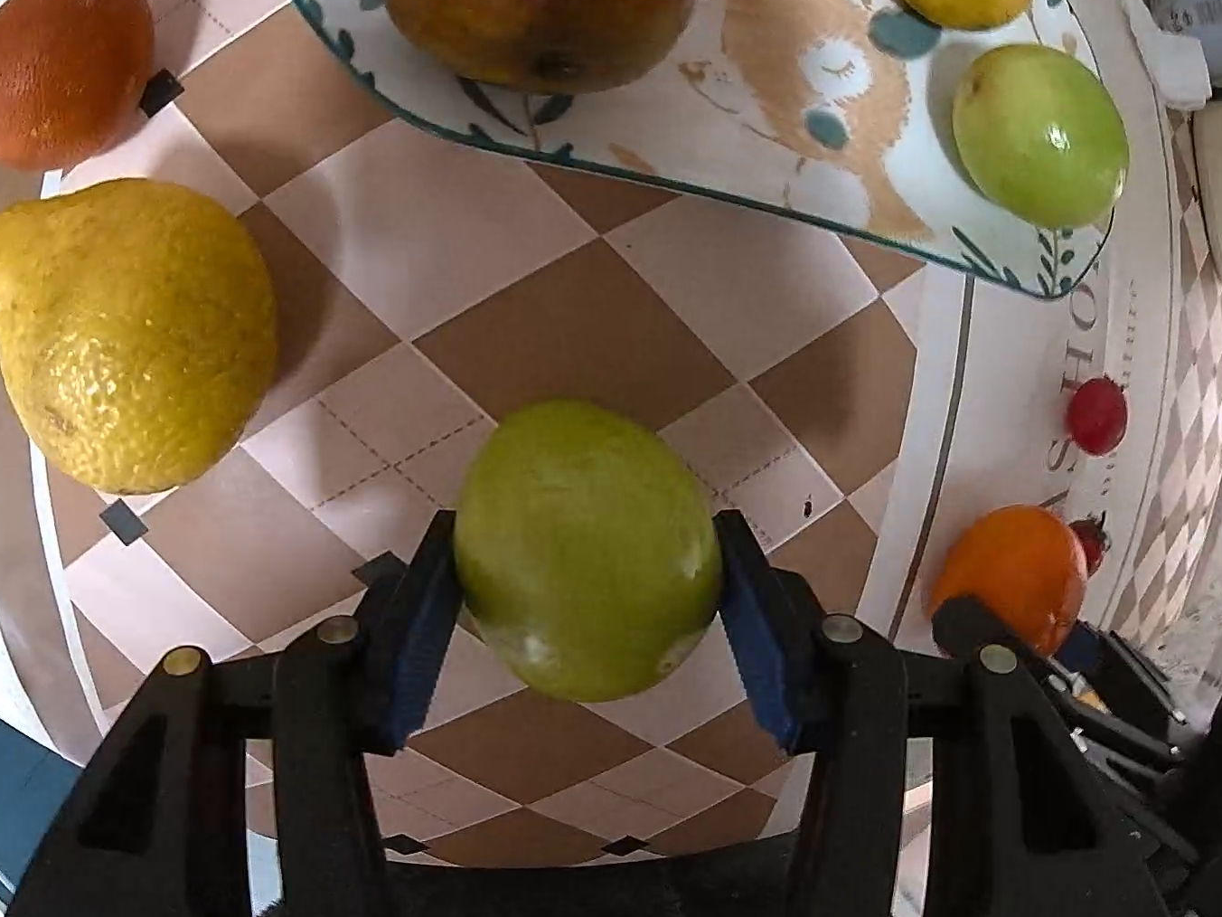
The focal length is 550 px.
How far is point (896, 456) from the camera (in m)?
0.149
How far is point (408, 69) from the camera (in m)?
0.092
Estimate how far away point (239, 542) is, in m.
0.119
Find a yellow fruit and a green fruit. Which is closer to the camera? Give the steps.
Yellow fruit: pixel (126, 298), depth ≈ 6.1 cm
Green fruit: pixel (588, 560), depth ≈ 8.4 cm
Compare the depths: 6.1 < 8.4
Closer to the camera: yellow fruit
